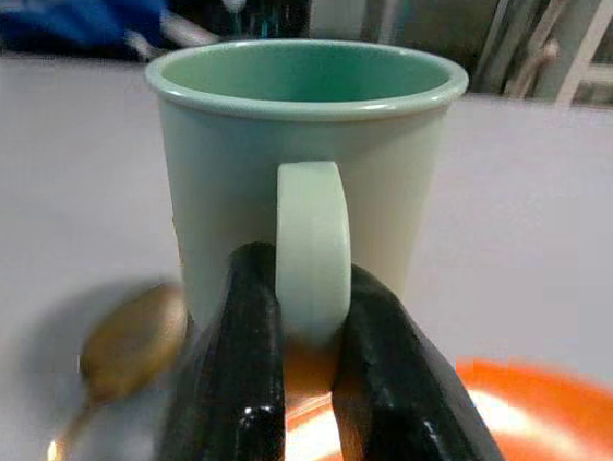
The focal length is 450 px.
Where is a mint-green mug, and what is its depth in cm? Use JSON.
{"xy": [301, 143], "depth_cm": 9.7}
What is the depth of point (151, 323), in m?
0.200
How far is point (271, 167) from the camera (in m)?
0.102
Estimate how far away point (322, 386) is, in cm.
7.7
